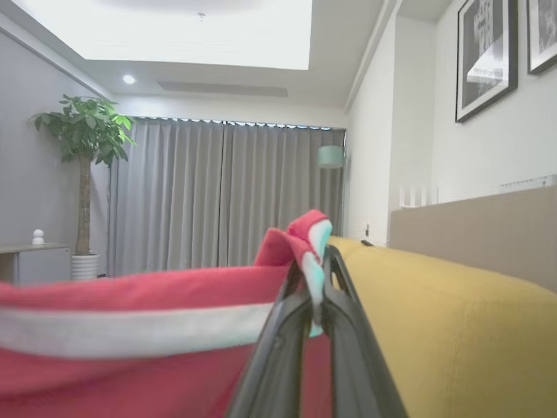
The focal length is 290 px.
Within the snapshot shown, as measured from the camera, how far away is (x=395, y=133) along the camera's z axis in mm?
1749

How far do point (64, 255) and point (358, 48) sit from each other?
10.167 ft

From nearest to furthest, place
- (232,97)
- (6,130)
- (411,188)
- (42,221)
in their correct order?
(411,188)
(6,130)
(42,221)
(232,97)

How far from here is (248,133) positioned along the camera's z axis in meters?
3.753

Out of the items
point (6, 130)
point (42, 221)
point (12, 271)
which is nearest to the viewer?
point (12, 271)

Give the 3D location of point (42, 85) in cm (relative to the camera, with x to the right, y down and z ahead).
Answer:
(-214.8, -112.1, 289.8)

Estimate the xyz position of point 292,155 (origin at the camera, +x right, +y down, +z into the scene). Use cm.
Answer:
(18.2, -67.5, 370.1)

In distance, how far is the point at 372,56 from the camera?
94.88 inches

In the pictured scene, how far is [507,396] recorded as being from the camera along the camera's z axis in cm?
39.9

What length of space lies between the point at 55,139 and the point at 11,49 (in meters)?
0.786

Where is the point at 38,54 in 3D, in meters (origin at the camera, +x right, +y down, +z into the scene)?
(-2.126, -1.364, 2.818)

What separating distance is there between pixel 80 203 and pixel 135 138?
1106mm

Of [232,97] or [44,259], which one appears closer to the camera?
[44,259]

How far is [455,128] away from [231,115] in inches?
110.18

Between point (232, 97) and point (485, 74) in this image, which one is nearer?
point (485, 74)

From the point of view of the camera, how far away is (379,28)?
2122mm

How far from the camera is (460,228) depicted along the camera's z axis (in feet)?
3.053

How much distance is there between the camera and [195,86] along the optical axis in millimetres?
3533

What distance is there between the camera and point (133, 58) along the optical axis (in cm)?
304.3

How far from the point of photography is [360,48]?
2513 millimetres

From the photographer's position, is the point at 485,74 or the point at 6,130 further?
the point at 6,130

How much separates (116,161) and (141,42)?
5.156ft

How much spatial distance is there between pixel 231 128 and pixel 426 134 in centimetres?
258.1
